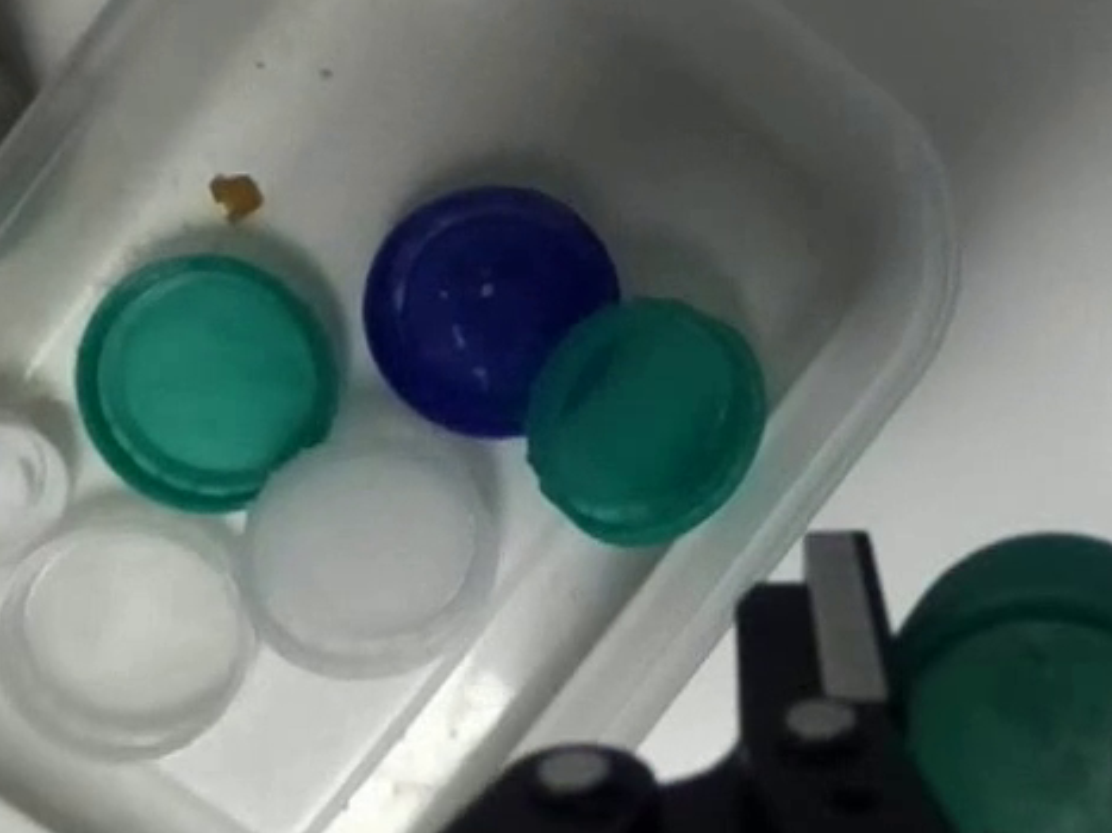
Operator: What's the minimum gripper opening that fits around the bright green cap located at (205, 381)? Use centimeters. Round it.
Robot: About 4 cm.
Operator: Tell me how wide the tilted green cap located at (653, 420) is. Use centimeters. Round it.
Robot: About 4 cm.
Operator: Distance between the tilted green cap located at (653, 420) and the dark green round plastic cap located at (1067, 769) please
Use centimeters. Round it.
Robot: About 12 cm.
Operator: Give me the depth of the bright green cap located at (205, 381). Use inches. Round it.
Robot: About 10 in.
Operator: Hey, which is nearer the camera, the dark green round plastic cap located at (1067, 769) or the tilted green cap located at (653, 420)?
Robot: The dark green round plastic cap.
